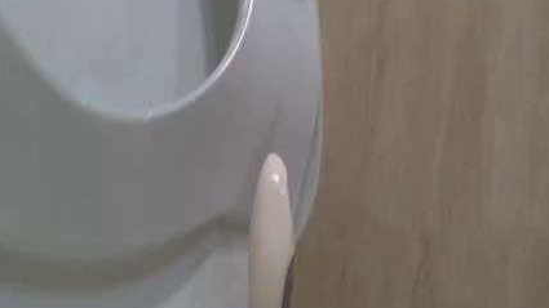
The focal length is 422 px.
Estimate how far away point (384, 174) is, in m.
0.670
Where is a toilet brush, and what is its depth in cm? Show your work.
Position in the image: (270, 263)
Opposite edges: (248, 270), (288, 270)
Apparent size = 288 - 248 = 40 px
Physical size: about 1.9 cm
Depth = focal length * physical size / apparent size = 422 * 1.9 / 40 = 20.0 cm
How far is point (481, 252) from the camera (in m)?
0.561
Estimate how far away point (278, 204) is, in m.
0.204
